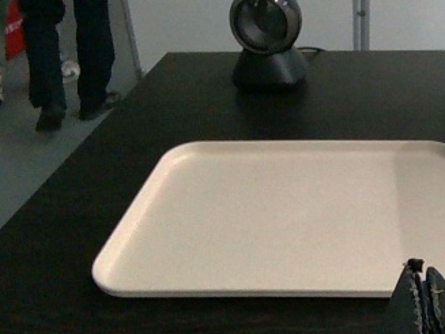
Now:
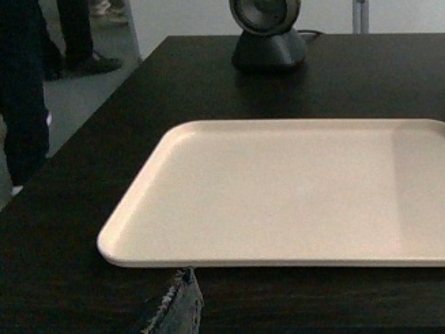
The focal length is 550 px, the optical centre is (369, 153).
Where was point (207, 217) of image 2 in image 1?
[205, 243]
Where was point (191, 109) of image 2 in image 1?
[190, 129]
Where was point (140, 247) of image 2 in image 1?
[136, 275]
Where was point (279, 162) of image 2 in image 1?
[279, 186]
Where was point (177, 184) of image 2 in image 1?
[175, 208]
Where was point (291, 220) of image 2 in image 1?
[291, 246]
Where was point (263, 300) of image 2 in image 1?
[262, 332]
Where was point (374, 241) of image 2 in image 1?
[376, 270]
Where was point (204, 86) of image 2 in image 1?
[204, 105]
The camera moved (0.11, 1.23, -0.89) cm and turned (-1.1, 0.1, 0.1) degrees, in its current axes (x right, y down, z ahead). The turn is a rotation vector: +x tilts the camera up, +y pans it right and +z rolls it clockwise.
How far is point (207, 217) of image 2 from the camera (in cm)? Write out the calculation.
Match in image 1: (205, 243)
Lens distortion: small
Without the rotation = (205, 243) rotated by (1.1, -0.1, -0.1) degrees = (205, 233)
Shift in y = 233 - 217 = 16 px
Pixels from centre = 233 - 153 = 80 px
Depth = (focal length * move down - pixels from centre * move ahead) / shift = (550 * 1.23 - 80 * (-0.89)) / 16 = (676.5 - (-71.2)) / 16 = 747.7 / 16 = 46.7 cm
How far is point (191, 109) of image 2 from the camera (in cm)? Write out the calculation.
Match in image 1: (190, 129)
Lens distortion: small
Without the rotation = (190, 129) rotated by (1.1, -0.1, -0.1) degrees = (189, 119)
Shift in y = 119 - 109 = 10 px
Pixels from centre = 119 - 153 = -34 px
Depth = (focal length * move down - pixels from centre * move ahead) / shift = (550 * 1.23 - (-34) * (-0.89)) / 10 = (676.5 - 30.26) / 10 = 646.24 / 10 = 64.6 cm
